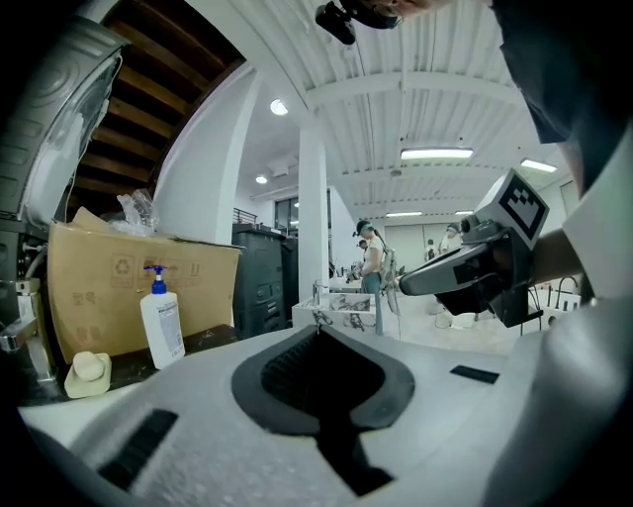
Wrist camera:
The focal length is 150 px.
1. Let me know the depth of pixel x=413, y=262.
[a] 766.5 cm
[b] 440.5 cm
[b]
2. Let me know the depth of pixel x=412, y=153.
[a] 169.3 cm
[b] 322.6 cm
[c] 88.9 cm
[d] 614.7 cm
[a]
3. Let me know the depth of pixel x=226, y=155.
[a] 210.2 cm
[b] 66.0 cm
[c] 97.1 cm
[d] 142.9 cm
[b]
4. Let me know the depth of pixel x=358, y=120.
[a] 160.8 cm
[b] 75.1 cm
[a]
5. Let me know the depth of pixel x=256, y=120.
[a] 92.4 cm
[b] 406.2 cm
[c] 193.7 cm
[c]
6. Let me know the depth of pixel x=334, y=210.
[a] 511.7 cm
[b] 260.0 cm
[a]
